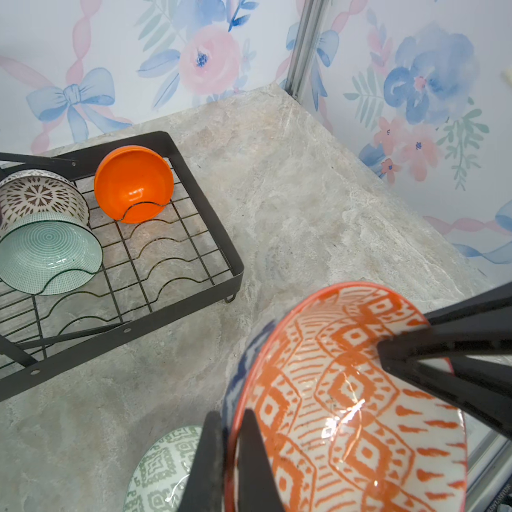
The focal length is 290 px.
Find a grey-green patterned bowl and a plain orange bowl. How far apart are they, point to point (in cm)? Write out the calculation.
Grey-green patterned bowl: pixel (48, 251), depth ≈ 37.4 cm
Plain orange bowl: pixel (134, 175), depth ≈ 42.1 cm
Difference in the image plane ≈ 14.3 cm
Depth difference = 42.1 - 37.4 = 4.7 cm
Total distance = √(difference in the image plane² + depth difference²) = √(14.3² + 4.7²) = 15.1 cm
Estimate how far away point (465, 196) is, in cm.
51.0
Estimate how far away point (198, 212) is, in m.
0.455
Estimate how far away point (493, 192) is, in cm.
47.3
